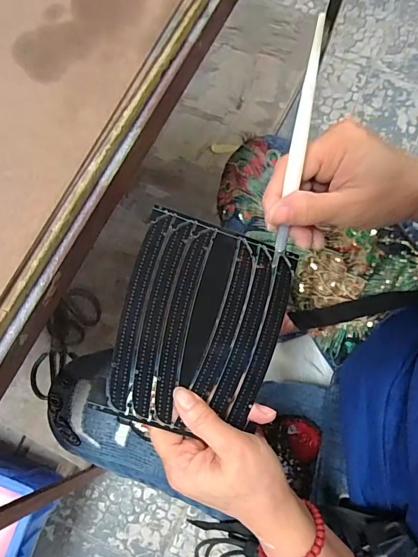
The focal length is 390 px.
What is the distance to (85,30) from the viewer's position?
1.019 feet

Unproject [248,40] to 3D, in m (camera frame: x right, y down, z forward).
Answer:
(0.085, -0.519, 0.981)

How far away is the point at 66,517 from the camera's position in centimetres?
84.3

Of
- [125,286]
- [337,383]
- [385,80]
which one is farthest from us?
[385,80]

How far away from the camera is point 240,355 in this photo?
0.943ft

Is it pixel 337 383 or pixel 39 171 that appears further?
pixel 337 383

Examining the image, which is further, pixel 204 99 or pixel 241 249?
pixel 204 99

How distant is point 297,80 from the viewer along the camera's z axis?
36.85 inches

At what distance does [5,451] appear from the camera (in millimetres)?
754

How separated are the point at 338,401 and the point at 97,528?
0.779 meters

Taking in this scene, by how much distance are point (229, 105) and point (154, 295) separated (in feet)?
2.437

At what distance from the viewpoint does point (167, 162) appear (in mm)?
884

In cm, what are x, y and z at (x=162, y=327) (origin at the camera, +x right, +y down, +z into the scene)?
(-3.4, 3.9, 28.1)

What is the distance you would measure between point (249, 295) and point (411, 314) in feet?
0.618

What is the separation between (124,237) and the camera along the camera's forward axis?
2.677 ft

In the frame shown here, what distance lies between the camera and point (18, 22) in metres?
0.311

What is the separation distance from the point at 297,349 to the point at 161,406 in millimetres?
324

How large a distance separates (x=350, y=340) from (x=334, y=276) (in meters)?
0.079

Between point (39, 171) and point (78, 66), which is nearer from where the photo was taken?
point (39, 171)

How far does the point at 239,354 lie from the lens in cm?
28.8

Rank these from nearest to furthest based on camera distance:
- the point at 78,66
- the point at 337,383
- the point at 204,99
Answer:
the point at 78,66 < the point at 337,383 < the point at 204,99

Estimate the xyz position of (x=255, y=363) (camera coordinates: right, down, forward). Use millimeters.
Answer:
(34, 67, 288)

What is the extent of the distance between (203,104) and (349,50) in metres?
0.612
